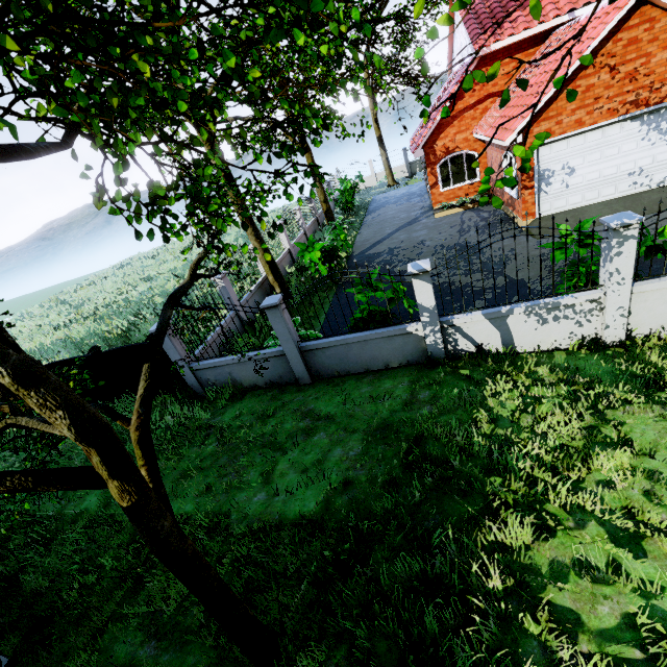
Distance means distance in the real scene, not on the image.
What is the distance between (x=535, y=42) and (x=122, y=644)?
22476mm

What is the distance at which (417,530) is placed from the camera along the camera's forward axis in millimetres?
4586

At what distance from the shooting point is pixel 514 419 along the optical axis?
549cm

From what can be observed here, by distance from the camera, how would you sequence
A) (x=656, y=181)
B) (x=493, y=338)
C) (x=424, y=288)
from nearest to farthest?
(x=424, y=288)
(x=493, y=338)
(x=656, y=181)

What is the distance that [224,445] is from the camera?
735cm

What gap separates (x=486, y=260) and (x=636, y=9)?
24.7 ft

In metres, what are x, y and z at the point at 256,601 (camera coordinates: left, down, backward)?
(1.03, 3.60, -4.48)

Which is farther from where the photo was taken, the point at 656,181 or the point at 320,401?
the point at 656,181

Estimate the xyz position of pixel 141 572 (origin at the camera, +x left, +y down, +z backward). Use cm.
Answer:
(303, 377, -526)

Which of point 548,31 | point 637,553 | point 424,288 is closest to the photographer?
point 637,553

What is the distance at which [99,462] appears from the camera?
2371 mm

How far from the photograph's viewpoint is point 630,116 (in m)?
10.5

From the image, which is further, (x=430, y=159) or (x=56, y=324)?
(x=56, y=324)

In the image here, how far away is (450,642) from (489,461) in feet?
7.90

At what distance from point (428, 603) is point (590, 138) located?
46.2ft

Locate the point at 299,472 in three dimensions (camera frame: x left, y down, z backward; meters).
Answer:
(0.62, 2.53, -6.07)

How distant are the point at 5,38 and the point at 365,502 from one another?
5678 mm

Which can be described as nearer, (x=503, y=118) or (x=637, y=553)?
(x=637, y=553)

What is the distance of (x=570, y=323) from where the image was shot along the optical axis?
659 centimetres

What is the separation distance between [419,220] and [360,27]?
17763 millimetres

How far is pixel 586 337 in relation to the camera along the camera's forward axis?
6688 millimetres

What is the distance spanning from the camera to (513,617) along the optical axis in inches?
138

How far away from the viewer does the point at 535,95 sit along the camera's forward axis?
35.9 ft
